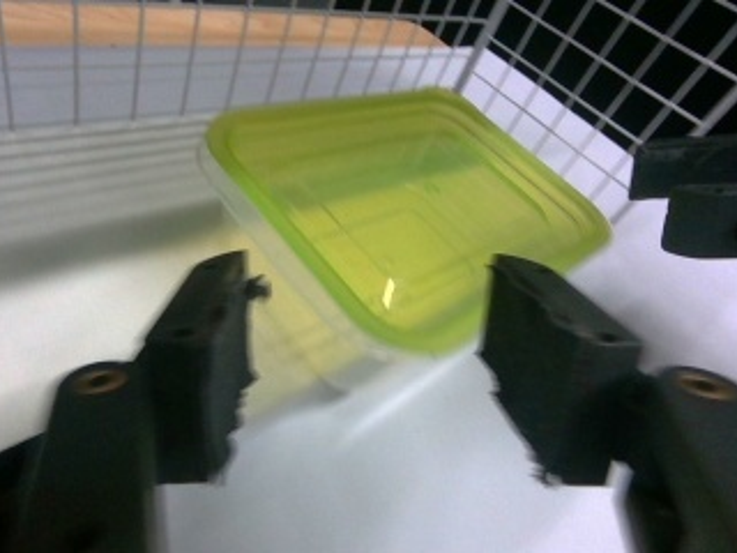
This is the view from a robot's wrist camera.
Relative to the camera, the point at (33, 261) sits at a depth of 6.2 inches.
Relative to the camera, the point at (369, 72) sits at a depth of 14.7 inches.
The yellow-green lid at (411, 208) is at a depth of 8.3 inches.
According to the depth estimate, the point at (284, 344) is 7.1 inches from the camera.
